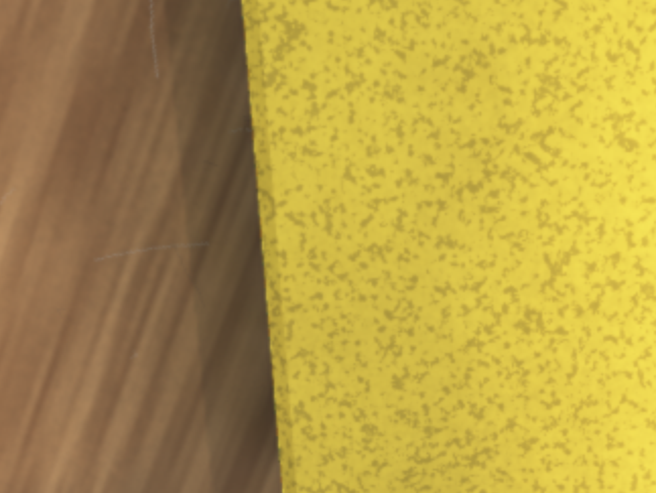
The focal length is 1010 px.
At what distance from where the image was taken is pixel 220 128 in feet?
0.54

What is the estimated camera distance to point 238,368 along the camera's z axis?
172 millimetres

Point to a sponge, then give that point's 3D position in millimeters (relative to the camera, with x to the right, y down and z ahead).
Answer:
(490,155), at (22, -12, 140)

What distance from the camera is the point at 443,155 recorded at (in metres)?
0.14

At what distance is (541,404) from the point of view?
146 mm

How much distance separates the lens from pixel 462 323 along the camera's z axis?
14.4 centimetres

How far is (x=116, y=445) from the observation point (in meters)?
0.17

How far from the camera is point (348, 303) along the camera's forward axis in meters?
0.14
